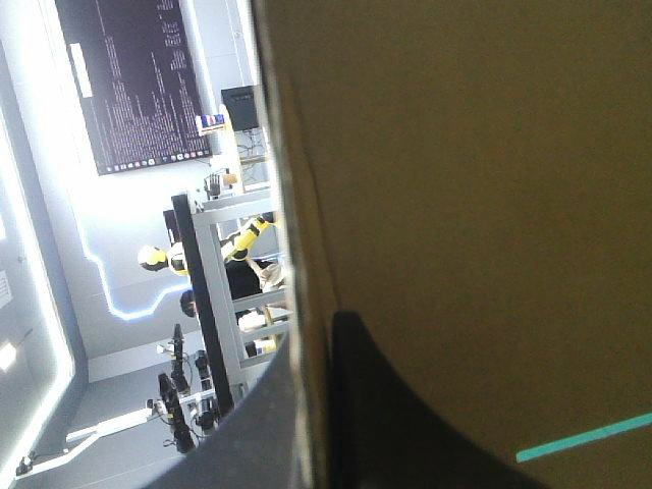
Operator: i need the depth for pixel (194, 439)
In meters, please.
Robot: 1.866 m
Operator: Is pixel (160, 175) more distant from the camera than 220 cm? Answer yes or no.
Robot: yes
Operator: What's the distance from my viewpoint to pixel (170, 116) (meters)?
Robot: 4.792 m
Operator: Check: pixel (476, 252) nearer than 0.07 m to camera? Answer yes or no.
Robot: no
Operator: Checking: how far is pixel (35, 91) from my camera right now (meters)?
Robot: 4.457 m
